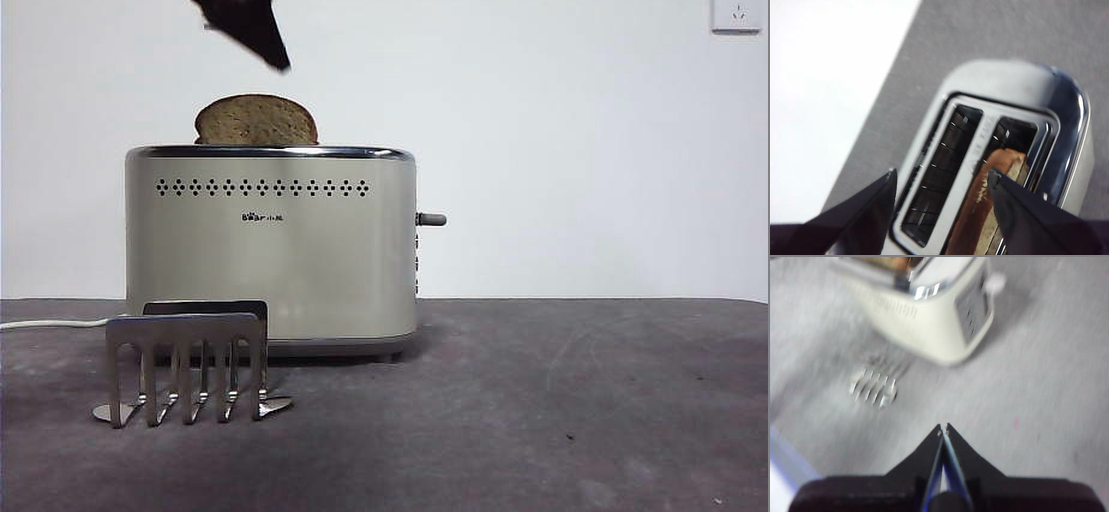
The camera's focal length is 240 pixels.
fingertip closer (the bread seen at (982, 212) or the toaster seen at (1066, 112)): bread
